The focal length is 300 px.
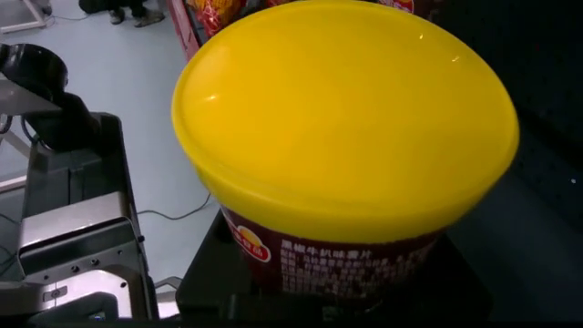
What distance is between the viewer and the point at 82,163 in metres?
0.497

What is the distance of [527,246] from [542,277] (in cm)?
2.9

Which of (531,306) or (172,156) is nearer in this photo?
(531,306)

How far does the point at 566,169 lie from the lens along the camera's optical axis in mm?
296

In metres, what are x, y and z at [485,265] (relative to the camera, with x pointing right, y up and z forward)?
(0.184, -0.097, 0.283)

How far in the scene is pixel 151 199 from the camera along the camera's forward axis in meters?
1.403

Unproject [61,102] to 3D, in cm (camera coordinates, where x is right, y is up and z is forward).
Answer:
(-35.4, 9.4, 46.2)

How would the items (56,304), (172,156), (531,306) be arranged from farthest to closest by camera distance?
(172,156) > (56,304) > (531,306)

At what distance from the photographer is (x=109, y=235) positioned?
1.423ft

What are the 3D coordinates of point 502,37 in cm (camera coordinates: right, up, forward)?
(22.8, 13.5, 32.3)

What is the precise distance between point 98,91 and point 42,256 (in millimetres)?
1856

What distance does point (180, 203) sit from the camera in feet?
4.496

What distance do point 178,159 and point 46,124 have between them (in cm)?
107.1

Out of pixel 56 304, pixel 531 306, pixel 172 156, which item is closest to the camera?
pixel 531 306

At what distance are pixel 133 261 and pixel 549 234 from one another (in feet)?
1.651

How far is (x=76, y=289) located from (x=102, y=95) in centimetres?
186.7

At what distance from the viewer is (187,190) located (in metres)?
1.406

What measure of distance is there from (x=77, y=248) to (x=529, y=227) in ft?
1.837

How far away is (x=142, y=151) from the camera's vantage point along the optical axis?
5.187 ft

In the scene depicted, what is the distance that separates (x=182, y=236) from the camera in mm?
1276

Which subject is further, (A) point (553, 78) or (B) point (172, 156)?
(B) point (172, 156)

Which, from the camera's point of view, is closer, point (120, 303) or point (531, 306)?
point (531, 306)

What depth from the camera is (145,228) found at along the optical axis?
1321 millimetres
